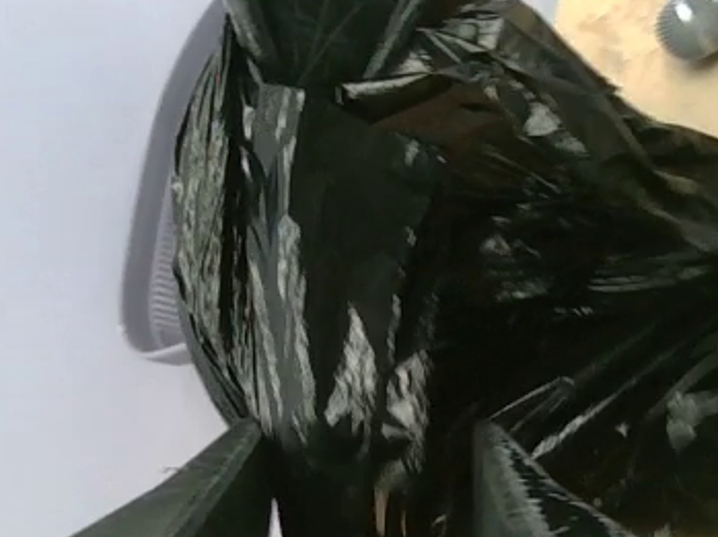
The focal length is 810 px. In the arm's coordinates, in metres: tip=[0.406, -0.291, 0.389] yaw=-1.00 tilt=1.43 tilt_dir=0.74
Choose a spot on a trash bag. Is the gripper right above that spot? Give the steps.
Trash bag: pixel (640, 371)
Going straight down, the gripper lands at: (370, 439)
Offset right in the image ≈ 0.032 m
Offset up in the image ≈ 0.015 m
Image right, in the arm's axes = (cos(yaw), sin(yaw)) = (cos(-1.00), sin(-1.00)) = (0.540, -0.841)
Image up, in the arm's axes = (-sin(yaw), cos(yaw)) = (0.841, 0.540)
Move = offset right × image right + offset up × image up = 0.032 × (0.540, -0.841) + 0.015 × (0.841, 0.540) = (0.030, -0.019) m
Goal = tip + move = (0.406, -0.291) + (0.030, -0.019) = (0.436, -0.310) m
Length of the move = √(0.030² + (-0.019)²) = 0.036 m
Lined up (within 0.02 m)? 0.036 ≥ 0.02, so no
